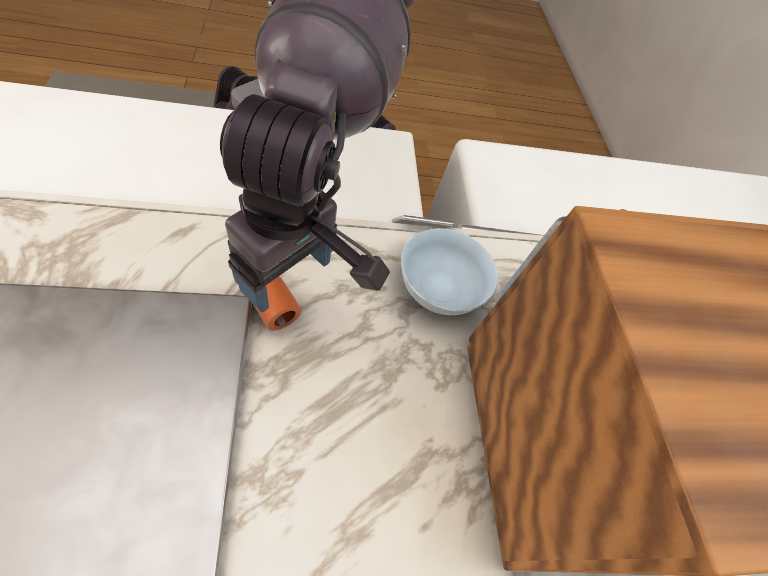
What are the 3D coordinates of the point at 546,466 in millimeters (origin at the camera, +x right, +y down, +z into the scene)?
(148, 162, 396)

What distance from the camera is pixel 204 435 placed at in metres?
0.470

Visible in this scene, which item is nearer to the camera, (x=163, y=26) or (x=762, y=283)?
(x=762, y=283)

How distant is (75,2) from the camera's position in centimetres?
230.4

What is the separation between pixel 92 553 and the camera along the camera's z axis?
1.312 feet

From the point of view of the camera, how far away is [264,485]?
1.529ft

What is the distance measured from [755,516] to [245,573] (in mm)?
415

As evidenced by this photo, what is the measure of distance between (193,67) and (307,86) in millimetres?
2284

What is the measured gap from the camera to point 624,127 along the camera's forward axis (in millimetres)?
2391

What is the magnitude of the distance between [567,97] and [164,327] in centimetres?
288.8

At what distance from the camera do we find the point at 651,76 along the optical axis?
7.283ft

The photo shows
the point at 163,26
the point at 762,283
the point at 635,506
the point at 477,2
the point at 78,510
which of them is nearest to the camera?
the point at 635,506

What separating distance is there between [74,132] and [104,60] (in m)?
1.820

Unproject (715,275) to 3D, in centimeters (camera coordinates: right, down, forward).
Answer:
(27.2, -1.0, 35.8)

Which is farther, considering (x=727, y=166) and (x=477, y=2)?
(x=477, y=2)

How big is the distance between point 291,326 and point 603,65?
2830 mm

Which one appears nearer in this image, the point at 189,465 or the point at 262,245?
the point at 262,245

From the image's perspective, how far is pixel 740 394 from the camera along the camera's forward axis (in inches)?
11.78

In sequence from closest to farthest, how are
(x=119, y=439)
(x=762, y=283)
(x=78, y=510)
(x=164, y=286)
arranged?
(x=762, y=283), (x=78, y=510), (x=119, y=439), (x=164, y=286)

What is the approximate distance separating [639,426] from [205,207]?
59.9cm

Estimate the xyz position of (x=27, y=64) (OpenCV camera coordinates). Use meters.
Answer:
(-1.631, -1.023, 1.996)

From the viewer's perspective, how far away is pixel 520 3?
10.875 ft

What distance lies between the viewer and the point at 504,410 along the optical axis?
482mm
